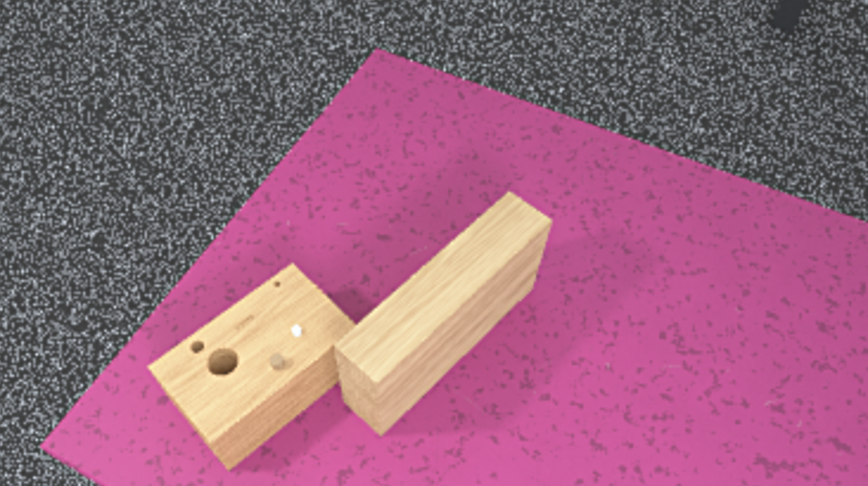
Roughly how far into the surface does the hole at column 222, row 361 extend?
roughly 45mm

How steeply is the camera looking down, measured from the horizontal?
roughly 53 degrees

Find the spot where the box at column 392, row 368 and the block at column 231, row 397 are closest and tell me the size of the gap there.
roughly 18mm

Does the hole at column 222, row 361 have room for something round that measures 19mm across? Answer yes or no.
yes

